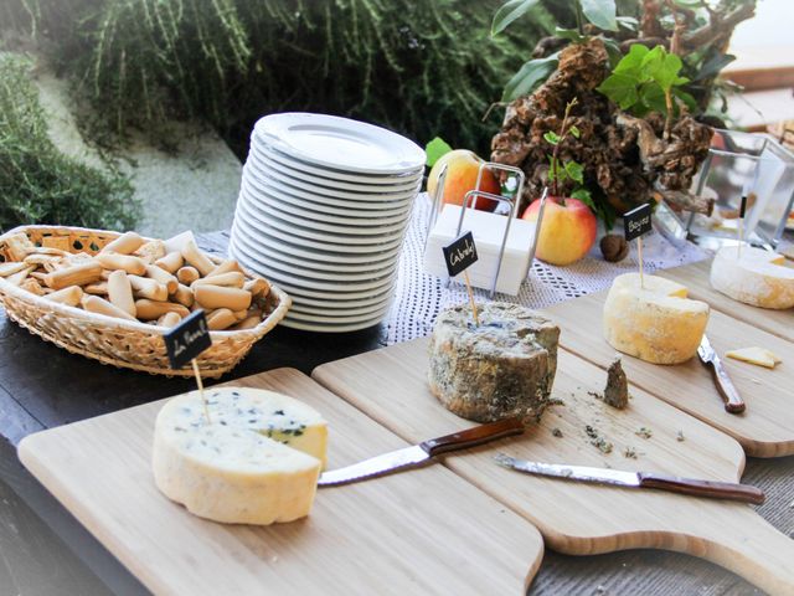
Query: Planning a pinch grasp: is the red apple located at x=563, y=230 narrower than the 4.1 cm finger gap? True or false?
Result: false
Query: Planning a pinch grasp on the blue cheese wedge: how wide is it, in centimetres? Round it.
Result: 13
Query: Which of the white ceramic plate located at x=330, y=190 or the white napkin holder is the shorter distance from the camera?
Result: white ceramic plate
